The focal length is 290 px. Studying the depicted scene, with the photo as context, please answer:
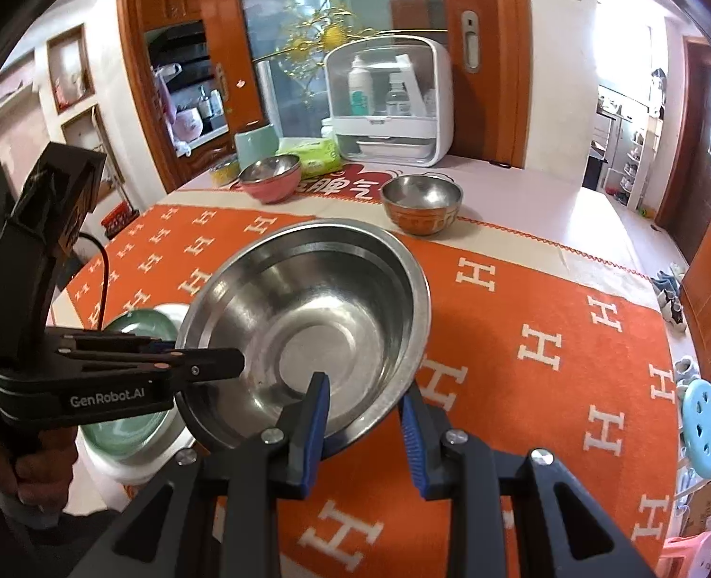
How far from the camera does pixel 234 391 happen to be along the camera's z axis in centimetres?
15.7

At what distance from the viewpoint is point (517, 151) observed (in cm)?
54.3

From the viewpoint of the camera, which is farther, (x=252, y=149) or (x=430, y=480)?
(x=252, y=149)

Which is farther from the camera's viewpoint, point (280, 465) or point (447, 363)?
point (447, 363)

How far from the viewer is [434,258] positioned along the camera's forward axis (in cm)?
34.6

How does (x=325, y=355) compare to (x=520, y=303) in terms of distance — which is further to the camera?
(x=520, y=303)

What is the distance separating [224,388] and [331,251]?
0.365 ft

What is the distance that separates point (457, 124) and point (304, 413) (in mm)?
710

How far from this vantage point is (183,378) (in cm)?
11.3

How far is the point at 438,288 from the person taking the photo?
1.014 ft

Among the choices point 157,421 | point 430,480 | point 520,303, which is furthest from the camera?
point 520,303

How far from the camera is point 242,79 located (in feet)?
2.375

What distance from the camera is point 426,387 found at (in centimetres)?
22.7

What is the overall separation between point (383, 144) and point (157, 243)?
523 mm

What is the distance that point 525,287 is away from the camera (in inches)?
11.54

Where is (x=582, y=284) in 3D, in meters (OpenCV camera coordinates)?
(0.286, -0.010, 0.283)

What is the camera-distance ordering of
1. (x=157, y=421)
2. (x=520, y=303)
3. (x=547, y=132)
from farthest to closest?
(x=547, y=132), (x=520, y=303), (x=157, y=421)

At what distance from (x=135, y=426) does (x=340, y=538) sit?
0.725 ft

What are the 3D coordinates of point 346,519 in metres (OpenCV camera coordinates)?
(-0.008, 0.162, 0.156)

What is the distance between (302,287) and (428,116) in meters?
0.477

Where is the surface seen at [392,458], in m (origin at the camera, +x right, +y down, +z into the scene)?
(0.027, 0.126, 0.188)

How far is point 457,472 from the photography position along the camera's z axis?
6.4 centimetres

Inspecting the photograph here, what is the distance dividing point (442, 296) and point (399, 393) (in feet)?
0.700
